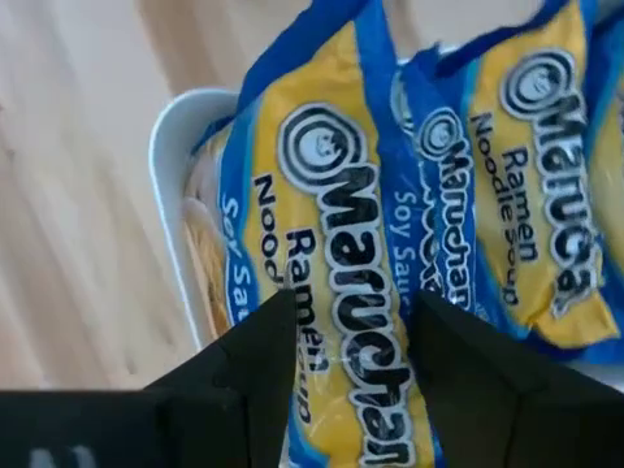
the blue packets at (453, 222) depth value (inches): 4.4
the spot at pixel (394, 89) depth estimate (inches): 3.8
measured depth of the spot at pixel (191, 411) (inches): 1.6
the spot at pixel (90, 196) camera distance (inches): 9.1
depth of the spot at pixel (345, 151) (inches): 3.7
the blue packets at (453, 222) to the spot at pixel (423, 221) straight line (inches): 0.7
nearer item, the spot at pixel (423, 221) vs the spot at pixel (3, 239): spot at pixel (423, 221)
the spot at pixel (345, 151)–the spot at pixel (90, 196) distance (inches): 7.4
